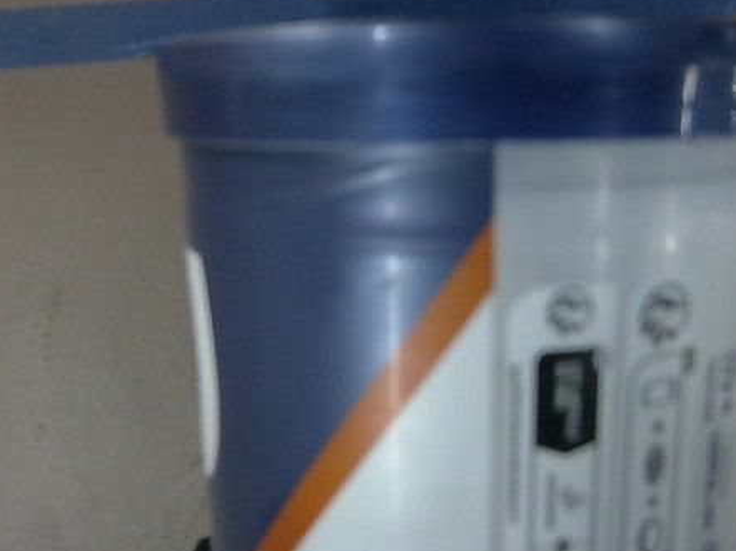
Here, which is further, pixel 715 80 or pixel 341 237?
pixel 715 80

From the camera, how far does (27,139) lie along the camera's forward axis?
0.143m

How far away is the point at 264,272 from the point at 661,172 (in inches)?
1.56

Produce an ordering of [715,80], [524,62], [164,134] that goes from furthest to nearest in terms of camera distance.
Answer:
[164,134]
[715,80]
[524,62]

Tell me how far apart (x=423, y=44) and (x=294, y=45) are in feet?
0.043

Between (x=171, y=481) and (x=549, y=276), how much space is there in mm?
111

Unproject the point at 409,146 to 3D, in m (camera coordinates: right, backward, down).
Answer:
(0.004, -0.069, -0.012)

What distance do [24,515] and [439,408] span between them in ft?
0.394

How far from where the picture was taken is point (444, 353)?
0.073 metres

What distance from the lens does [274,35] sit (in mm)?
134

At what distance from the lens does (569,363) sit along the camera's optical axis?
72 millimetres

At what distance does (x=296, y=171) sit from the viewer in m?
0.074

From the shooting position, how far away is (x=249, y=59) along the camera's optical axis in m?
0.076

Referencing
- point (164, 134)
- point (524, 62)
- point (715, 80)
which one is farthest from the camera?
point (164, 134)

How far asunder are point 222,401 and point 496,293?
0.116ft

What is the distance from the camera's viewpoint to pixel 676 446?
76mm

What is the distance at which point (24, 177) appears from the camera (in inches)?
5.71

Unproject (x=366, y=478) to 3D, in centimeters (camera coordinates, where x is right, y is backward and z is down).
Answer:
(0.0, -7.7, 2.0)

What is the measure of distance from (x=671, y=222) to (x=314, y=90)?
3.6 cm

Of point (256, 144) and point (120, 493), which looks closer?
point (256, 144)

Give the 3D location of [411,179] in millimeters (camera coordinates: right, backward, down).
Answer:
(4, -70, -9)

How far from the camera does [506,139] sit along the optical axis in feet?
0.222

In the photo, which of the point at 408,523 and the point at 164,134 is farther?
the point at 164,134
